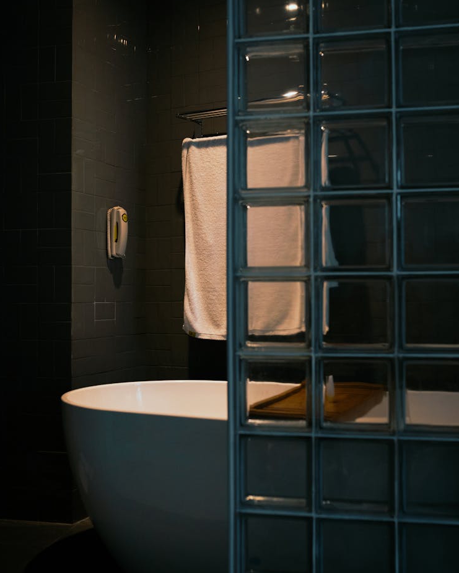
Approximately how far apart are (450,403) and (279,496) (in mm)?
439

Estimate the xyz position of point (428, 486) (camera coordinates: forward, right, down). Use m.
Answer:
(1.56, 0.43, 0.44)

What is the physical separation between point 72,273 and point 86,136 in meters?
0.70

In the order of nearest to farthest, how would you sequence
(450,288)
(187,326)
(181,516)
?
(450,288)
(181,516)
(187,326)

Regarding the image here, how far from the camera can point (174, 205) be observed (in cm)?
408

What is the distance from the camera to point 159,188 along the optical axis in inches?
162

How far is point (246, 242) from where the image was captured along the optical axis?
65.5 inches

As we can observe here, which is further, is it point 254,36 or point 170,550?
point 170,550

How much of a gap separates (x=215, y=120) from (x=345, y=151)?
2414 millimetres

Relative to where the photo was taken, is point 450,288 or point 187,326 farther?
point 187,326

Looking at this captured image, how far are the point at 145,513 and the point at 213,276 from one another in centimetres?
143

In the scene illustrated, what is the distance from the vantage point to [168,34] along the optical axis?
4.13 m

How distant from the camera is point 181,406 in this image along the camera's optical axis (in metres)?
3.53

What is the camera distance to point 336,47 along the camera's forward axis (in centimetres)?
161

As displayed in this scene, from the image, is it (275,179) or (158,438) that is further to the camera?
(158,438)

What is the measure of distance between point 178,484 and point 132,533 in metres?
0.29

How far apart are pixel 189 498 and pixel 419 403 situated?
1.29m

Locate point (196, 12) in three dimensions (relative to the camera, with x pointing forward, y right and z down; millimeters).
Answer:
(4079, -190, -1560)

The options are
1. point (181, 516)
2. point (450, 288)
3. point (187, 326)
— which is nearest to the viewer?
point (450, 288)

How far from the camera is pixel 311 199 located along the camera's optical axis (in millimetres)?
1612

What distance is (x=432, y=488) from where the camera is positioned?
5.12 ft

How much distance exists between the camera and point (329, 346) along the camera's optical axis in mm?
1613

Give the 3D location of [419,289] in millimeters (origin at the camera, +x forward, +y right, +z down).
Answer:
(1581, 418, 8)
